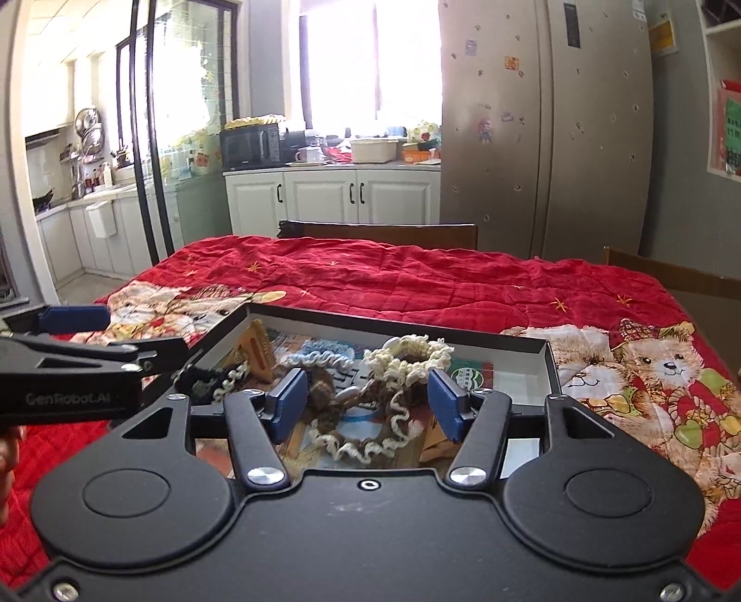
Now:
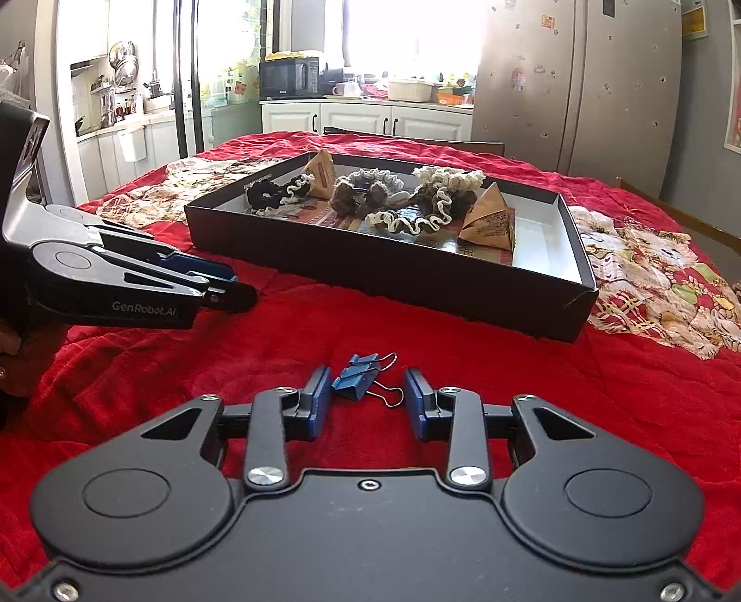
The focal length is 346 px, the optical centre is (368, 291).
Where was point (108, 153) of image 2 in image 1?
[79, 226]
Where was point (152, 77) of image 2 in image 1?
[118, 146]
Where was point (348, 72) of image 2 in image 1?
[310, 134]
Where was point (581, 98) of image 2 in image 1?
[553, 142]
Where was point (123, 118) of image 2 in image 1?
[92, 190]
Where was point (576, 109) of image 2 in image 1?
[549, 155]
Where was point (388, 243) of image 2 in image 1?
hidden
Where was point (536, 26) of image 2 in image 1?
[500, 69]
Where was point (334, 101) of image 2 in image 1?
[297, 168]
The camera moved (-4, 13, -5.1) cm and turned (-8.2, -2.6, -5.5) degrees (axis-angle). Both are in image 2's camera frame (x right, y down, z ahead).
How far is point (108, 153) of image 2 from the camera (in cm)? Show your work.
Same point in image 1: (79, 226)
Lens distortion: too large to triangulate
Estimated depth ≈ 250.4 cm
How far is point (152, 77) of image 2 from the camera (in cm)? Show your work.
Same point in image 1: (118, 146)
Lens distortion: too large to triangulate
Estimated depth ≈ 261.0 cm
